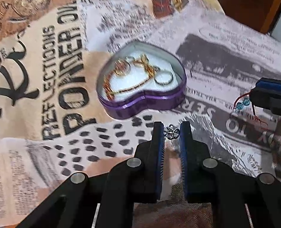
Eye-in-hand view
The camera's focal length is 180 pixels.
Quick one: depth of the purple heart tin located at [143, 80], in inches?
8.0
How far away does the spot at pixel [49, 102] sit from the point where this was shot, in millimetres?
212
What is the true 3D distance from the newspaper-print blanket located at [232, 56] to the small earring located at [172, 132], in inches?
5.8
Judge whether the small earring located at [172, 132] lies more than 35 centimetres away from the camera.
no
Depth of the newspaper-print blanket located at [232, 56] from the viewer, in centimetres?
23.2
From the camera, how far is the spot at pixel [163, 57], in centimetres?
21.3
